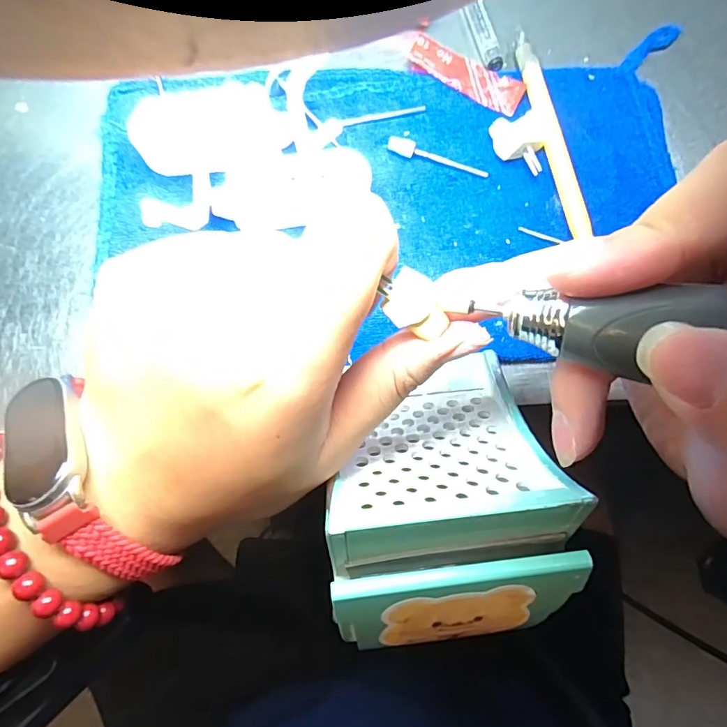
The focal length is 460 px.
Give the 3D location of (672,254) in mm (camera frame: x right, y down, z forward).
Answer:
(62, -22, 94)

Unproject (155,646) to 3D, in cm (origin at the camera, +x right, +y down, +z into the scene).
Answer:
(-17.2, 23.4, 38.4)

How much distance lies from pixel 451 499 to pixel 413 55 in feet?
0.693

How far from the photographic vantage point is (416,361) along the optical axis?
0.426 feet

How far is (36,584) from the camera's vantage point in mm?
137

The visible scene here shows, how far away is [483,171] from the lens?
0.727ft

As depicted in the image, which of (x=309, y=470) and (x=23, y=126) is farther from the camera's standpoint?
(x=23, y=126)

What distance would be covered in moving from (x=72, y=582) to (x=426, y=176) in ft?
0.696

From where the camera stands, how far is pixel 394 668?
1.196ft

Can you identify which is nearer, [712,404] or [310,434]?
[712,404]

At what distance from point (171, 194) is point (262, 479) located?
0.157m

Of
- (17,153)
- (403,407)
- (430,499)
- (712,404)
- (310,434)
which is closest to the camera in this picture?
(712,404)

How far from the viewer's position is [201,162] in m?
0.203

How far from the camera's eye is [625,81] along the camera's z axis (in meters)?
0.233

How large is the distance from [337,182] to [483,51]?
110 millimetres

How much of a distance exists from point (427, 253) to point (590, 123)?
0.357ft

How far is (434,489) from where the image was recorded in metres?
0.150

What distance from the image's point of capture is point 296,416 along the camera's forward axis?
115 mm

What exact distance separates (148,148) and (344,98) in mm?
95

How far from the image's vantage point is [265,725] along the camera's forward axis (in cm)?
34.5

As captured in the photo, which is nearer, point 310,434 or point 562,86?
point 310,434

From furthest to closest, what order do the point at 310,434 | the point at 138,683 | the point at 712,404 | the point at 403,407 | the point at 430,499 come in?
the point at 138,683
the point at 403,407
the point at 430,499
the point at 310,434
the point at 712,404

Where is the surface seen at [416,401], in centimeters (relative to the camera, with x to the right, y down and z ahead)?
(2.2, 1.6, 19.2)
